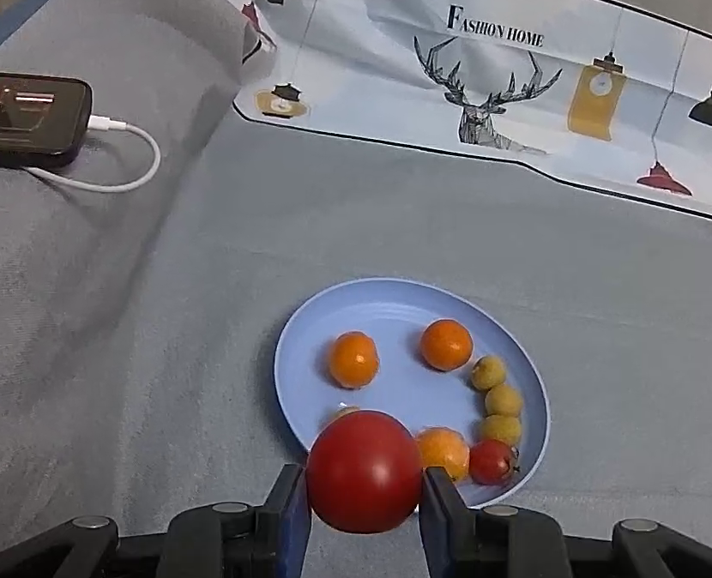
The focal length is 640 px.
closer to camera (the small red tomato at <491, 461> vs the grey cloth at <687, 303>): small red tomato
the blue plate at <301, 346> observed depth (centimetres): 43.9
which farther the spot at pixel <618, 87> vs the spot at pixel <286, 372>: spot at pixel <618, 87>
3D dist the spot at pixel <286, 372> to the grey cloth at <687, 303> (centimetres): 42.7
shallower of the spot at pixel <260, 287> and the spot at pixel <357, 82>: spot at pixel <260, 287>
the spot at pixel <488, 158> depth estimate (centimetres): 69.2
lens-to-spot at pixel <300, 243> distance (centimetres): 53.0
